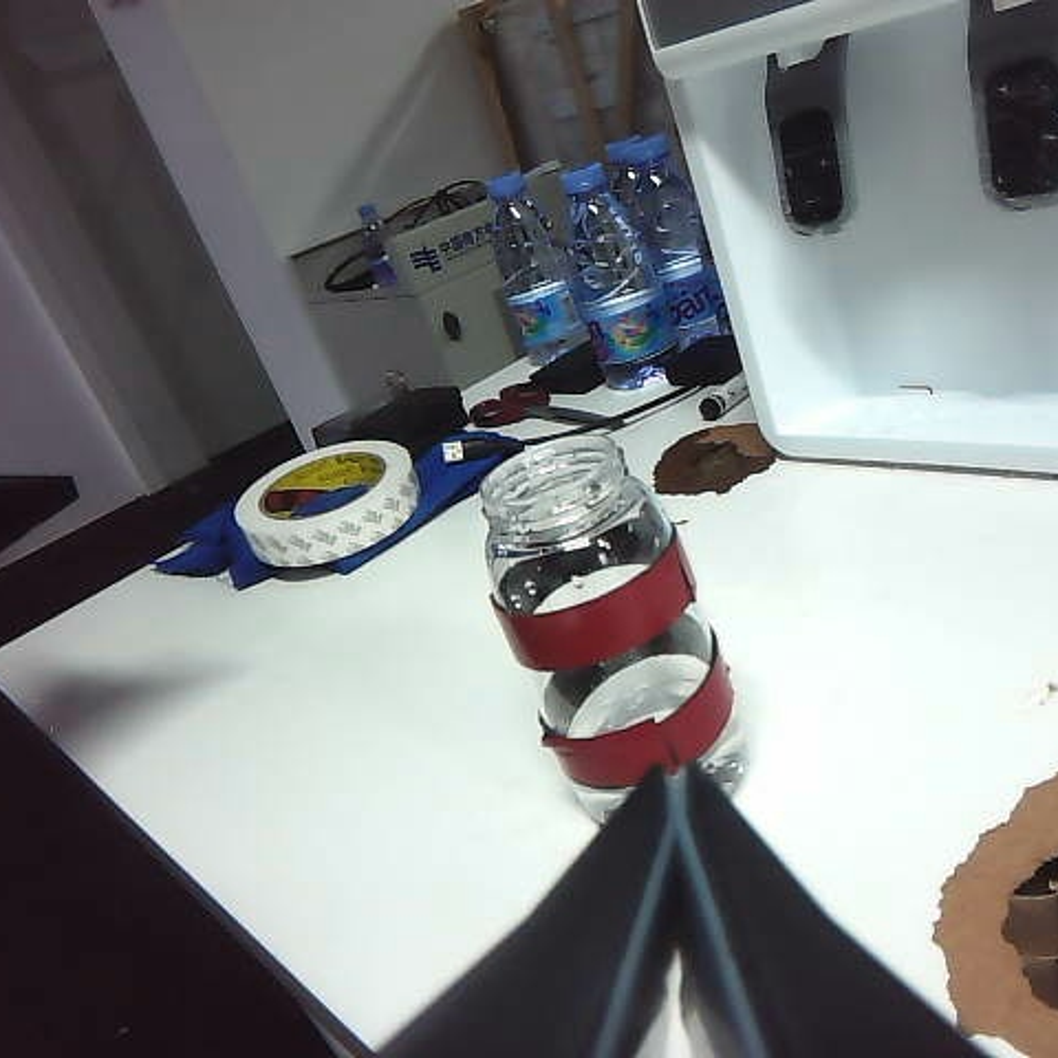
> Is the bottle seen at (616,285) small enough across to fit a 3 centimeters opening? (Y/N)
N.
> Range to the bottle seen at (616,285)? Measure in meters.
0.744 meters.
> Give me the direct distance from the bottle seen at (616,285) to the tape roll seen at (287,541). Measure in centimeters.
30.0 centimeters.
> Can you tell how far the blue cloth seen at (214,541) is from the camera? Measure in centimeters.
73.9 centimeters.
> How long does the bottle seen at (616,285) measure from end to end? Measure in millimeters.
159 millimeters.
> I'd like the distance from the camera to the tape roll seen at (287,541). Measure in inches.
24.3 inches.
